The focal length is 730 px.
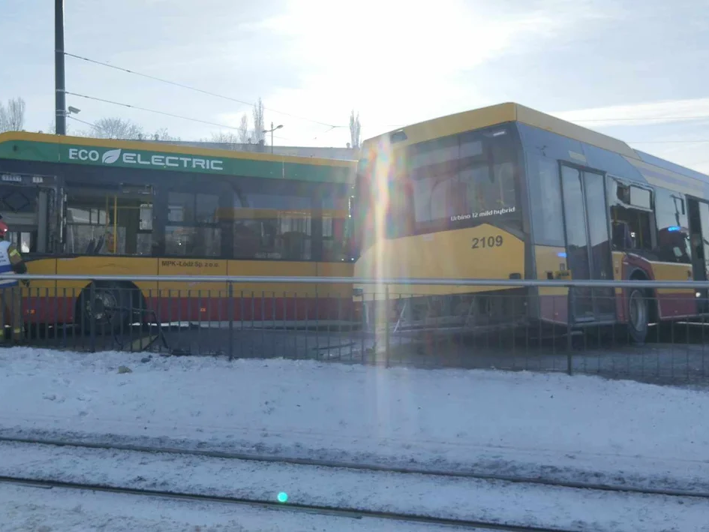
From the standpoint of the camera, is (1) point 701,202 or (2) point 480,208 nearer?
(2) point 480,208

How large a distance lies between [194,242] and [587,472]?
916 centimetres

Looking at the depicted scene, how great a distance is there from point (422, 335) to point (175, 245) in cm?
630

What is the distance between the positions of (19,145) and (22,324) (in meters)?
3.82

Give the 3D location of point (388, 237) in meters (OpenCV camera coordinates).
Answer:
(0.53, -0.45, 11.47)

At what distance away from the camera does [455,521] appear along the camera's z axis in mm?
4679

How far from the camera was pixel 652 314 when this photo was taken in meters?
7.91

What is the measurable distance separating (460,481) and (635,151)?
967cm

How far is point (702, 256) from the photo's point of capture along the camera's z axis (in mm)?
14717

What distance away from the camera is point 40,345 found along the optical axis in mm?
9738

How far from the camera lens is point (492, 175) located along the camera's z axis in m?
10.1

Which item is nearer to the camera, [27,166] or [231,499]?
[231,499]

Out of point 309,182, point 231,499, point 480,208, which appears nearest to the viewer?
point 231,499

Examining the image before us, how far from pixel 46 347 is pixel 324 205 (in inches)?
261

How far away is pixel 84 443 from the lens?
641 cm

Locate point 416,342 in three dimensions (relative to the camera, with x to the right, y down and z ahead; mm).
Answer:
(713, 879, 8417)

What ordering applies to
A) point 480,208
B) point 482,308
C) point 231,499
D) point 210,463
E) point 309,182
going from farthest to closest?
point 309,182 → point 480,208 → point 482,308 → point 210,463 → point 231,499

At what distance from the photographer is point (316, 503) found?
497 cm

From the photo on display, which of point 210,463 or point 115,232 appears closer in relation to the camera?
point 210,463

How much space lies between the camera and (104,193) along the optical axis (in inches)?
499

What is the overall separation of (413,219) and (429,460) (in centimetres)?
559

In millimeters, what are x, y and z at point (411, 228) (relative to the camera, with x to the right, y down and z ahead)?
(864, -571, 11150)

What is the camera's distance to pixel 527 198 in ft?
32.0
